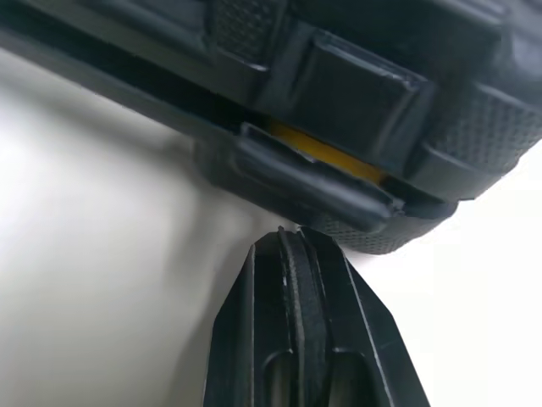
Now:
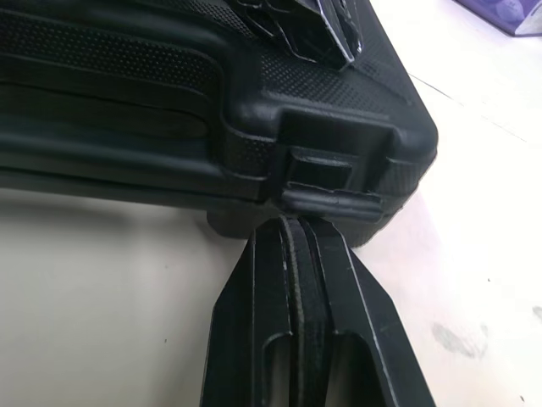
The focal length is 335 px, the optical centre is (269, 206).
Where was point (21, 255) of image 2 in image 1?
[0, 113]
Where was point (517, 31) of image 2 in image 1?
out of view
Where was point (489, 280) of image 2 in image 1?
out of view
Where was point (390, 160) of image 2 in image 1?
moved
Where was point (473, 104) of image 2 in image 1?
out of view
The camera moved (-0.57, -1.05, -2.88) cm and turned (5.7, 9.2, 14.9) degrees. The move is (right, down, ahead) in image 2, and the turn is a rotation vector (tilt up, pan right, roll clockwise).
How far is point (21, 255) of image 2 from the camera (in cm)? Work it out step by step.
In image 1: (0, 113)
Lens distortion: small
Corrected for the turn = (0, 113) rotated by (-5.7, -9.2, -14.9) degrees = (-111, 225)
Disparity in x = -111 - 21 = -132 px
Pixels from centre = -111 - 269 = -380 px
Depth = (focal length · move right - pixels from centre · move ahead) / disparity = (335 · (-0.57) - (-380) · (-2.88)) / (-132) = (-190.95 - 1094.4) / (-132) = -1285.35 / (-132) = 9.7 cm
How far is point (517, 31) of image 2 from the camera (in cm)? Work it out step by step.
In image 1: out of view, so can't triangulate
Depth by eye ≈ 38.3 cm
